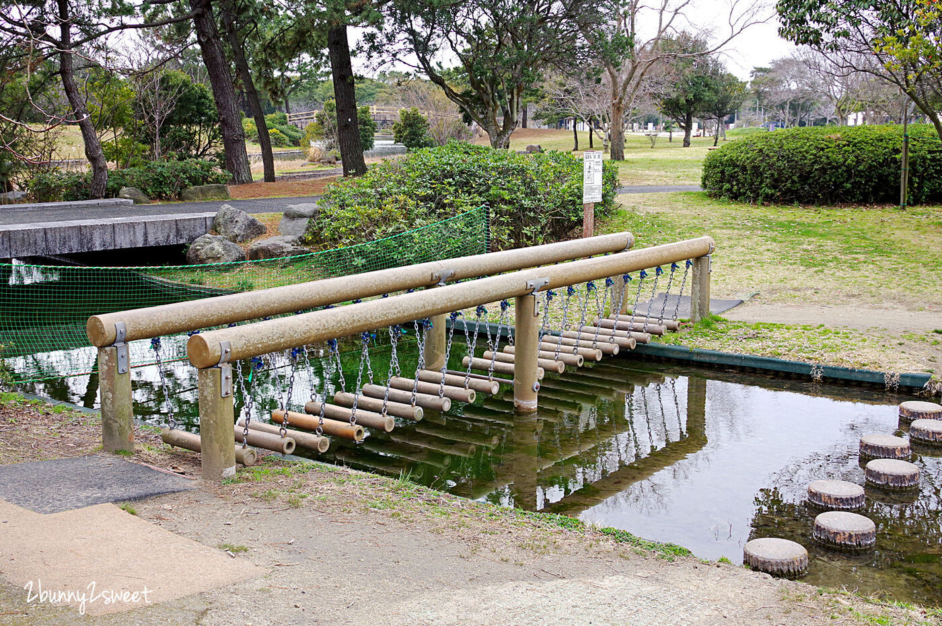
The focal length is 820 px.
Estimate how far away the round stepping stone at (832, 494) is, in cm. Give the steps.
Endpoints: (807, 494), (865, 494)
Actual size ~ 32.8 cm
Apparent size = 865 - 807 = 58 px
Distance from the camera = focal length * actual size / apparent size = 820 * 32.8 / 58 = 463.7 cm
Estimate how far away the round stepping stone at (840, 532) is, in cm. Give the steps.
Endpoints: (813, 526), (875, 533)
Actual size ~ 32.4 cm
Apparent size = sqrt((875 - 813)**2 + (533 - 526)**2) = 62 px
Distance from the camera = focal length * actual size / apparent size = 820 * 32.4 / 62 = 428.5 cm
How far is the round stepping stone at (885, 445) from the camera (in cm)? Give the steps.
Endpoints: (859, 445), (910, 447)
Actual size ~ 33.3 cm
Apparent size = sqrt((910 - 859)**2 + (447 - 445)**2) = 51 px
Distance from the camera = focal length * actual size / apparent size = 820 * 33.3 / 51 = 535.4 cm
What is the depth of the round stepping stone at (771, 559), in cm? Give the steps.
Endpoints: (743, 553), (808, 560)
Actual size ~ 31.3 cm
Apparent size = sqrt((808 - 743)**2 + (560 - 553)**2) = 65 px
Distance from the camera = focal length * actual size / apparent size = 820 * 31.3 / 65 = 394.9 cm
